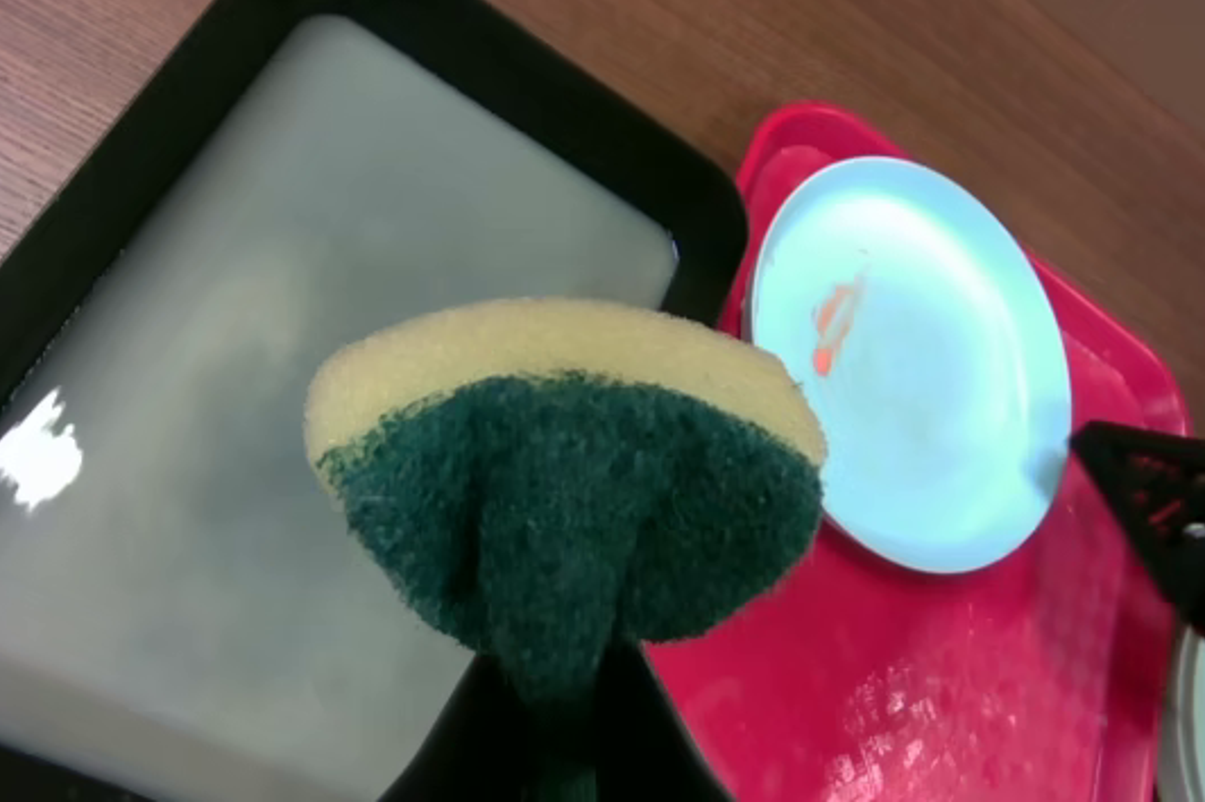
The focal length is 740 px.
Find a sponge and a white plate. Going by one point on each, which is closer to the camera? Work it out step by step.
Sponge: pixel (567, 449), depth ≈ 7.2 cm
White plate: pixel (904, 318), depth ≈ 33.8 cm
Compare the depths: 7.2 < 33.8
Closer to the camera: sponge
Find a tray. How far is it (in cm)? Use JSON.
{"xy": [893, 685], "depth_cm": 30.0}
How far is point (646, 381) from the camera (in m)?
0.072
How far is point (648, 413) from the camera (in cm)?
7.2
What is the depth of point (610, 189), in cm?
29.5
